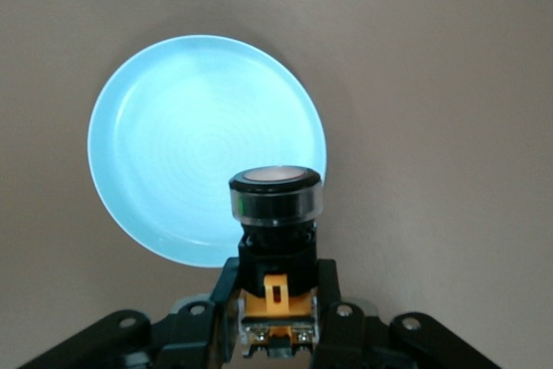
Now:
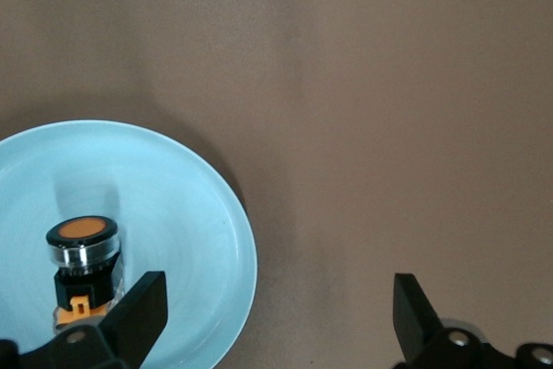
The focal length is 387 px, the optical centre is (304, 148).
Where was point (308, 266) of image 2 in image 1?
[369, 131]
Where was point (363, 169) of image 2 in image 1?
[400, 36]
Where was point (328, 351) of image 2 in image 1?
[403, 205]
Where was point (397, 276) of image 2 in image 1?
on the gripper
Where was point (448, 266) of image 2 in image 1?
[502, 112]
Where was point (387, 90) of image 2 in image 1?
out of view
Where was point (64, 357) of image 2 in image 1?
on the gripper
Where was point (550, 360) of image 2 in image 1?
on the gripper
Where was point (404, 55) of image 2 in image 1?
out of view
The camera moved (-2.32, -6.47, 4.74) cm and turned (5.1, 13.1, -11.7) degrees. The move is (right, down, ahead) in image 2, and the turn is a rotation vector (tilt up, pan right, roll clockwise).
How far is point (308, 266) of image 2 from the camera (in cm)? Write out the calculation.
In image 1: (369, 131)
Lens distortion: small
Without the rotation = (369, 131) rotated by (-5.1, -13.1, 11.7) degrees = (279, 170)
Disparity in y = 170 - 266 = -96 px
Pixels from centre = 170 - 148 = 22 px
Depth = (focal length * move down - pixels from centre * move ahead) / disparity = (387 * (-6.47) - 22 * 4.74) / (-96) = (-2503.89 - 104.28) / (-96) = -2608.17 / (-96) = 27.2 cm
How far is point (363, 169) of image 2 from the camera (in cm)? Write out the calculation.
In image 1: (400, 36)
Lens distortion: small
Without the rotation = (400, 36) rotated by (-5.1, -13.1, 11.7) degrees = (325, 87)
Disparity in y = 87 - 169 = -82 px
Pixels from centre = 87 - 148 = -61 px
Depth = (focal length * move down - pixels from centre * move ahead) / disparity = (387 * (-6.47) - (-61) * 4.74) / (-82) = (-2503.89 - (-289.14)) / (-82) = -2214.75 / (-82) = 27.0 cm
